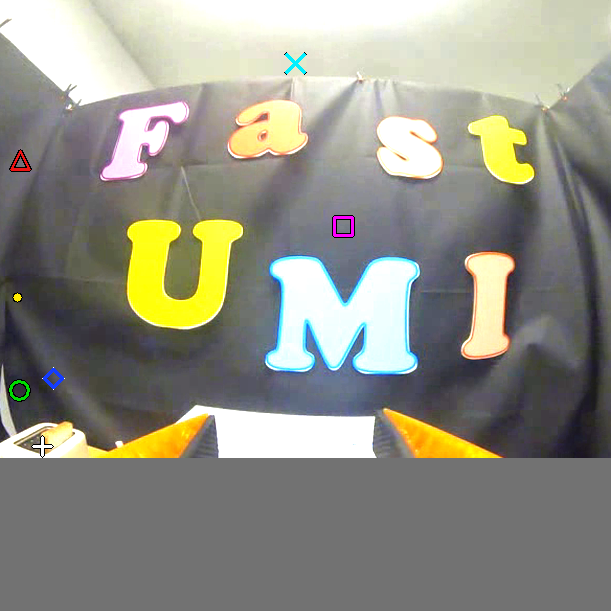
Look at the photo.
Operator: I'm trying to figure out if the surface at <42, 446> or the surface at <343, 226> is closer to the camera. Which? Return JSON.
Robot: {"estimate": "surface at <42, 446>"}
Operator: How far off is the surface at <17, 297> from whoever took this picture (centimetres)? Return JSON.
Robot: {"estimate_cm": 73.4}
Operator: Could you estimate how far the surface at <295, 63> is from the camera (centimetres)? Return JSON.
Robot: {"estimate_cm": 204.5}
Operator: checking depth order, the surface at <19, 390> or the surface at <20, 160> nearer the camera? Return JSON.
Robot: {"estimate": "surface at <19, 390>"}
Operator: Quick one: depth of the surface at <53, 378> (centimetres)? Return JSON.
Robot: {"estimate_cm": 67.6}
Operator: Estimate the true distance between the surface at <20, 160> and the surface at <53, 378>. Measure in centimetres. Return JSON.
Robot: {"estimate_cm": 78.3}
